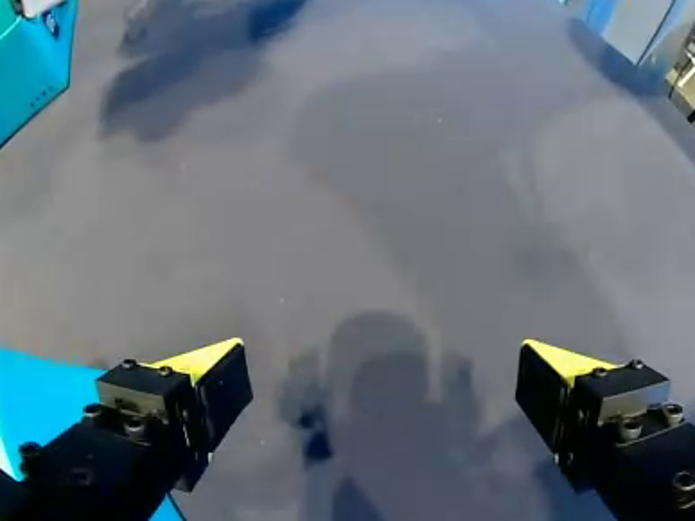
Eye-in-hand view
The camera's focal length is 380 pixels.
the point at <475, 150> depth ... 30.2 centimetres.
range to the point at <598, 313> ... 24.9 centimetres.
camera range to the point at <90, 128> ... 36.3 centimetres.
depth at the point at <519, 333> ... 25.4 centimetres.
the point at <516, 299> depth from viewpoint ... 26.2 centimetres.
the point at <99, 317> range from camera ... 29.0 centimetres.
